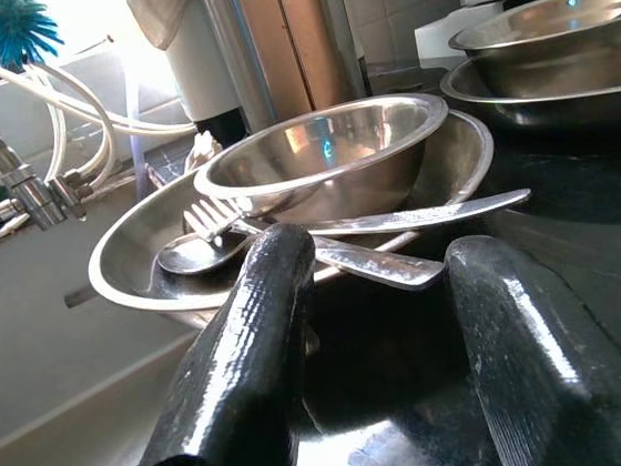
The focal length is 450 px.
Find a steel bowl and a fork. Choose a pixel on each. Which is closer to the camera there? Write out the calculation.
Steel bowl: pixel (325, 152), depth ≈ 24.8 cm
Fork: pixel (401, 272), depth ≈ 10.6 cm
Comparison: 10.6 < 24.8
Closer to the camera: fork
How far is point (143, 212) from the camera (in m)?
0.251
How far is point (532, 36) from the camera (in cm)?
30.6
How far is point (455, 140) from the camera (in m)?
0.207
